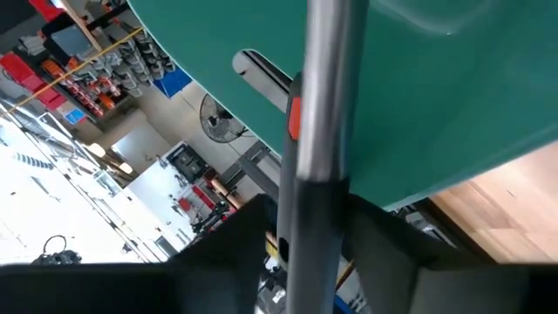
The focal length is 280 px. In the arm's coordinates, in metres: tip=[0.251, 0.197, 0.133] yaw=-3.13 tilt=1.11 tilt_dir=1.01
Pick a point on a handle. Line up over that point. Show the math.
Handle: at (310, 217)
Going straight down, the gripper lands at: (307, 208)
Error right in the image: about 0.004 m
Error up in the image: about 0.012 m, ignoring height (the point only appears below the landing spot because of the viewpoint)
Image right, in the arm's axes = (cos(yaw), sin(yaw)) = (cos(-3.13), sin(-3.13)) = (-1.000, -0.012)
Image up, in the arm's axes = (-sin(yaw), cos(yaw)) = (0.012, -1.000)
Move = error right * image right + error up * image up = 0.004 * (-1.000, -0.012) + 0.012 * (0.012, -1.000) = (-0.004, -0.012) m
New position = tip + move = (0.251, 0.197) + (-0.004, -0.012) = (0.247, 0.185) m
Length of the move = sqrt((-0.004)^2 + (-0.012)^2) = 0.013 m
Lined up to begin with (within 0.02 m)? 0.013 < 0.02, so yes
